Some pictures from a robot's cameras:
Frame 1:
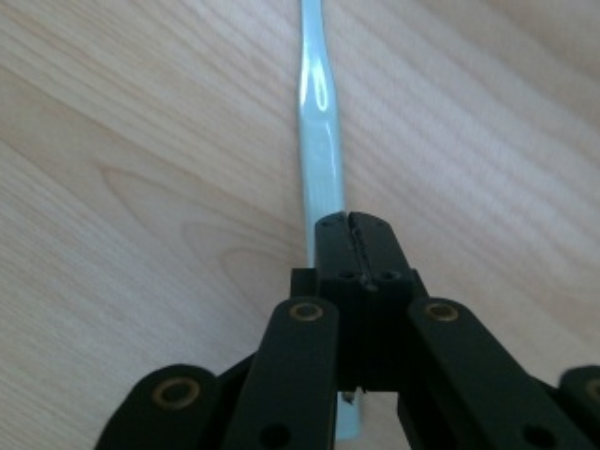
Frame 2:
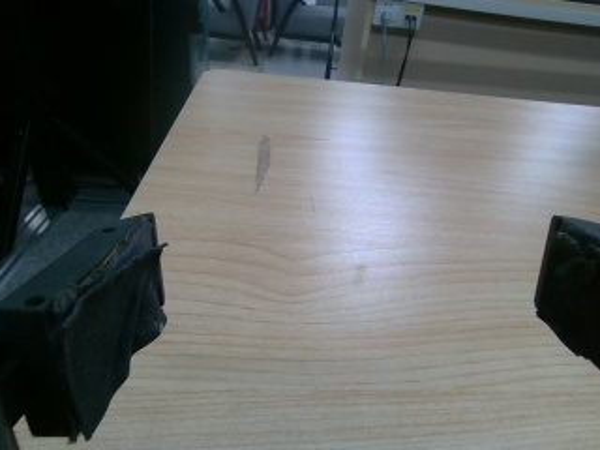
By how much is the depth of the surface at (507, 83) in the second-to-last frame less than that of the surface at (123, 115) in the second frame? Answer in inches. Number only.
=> 43.0
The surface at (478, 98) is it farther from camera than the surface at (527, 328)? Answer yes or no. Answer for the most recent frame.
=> Yes
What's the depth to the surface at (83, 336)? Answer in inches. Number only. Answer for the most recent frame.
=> 2.5
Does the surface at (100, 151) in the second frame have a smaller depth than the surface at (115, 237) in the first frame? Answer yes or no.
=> No
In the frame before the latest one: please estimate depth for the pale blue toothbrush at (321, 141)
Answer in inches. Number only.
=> 4.9
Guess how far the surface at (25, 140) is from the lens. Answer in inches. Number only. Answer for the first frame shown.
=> 5.0
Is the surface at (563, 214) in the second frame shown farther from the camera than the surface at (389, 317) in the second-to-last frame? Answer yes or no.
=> Yes
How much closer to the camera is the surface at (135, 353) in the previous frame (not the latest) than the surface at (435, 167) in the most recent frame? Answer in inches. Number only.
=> 7.1
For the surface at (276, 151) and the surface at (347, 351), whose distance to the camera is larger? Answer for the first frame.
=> surface at (276, 151)
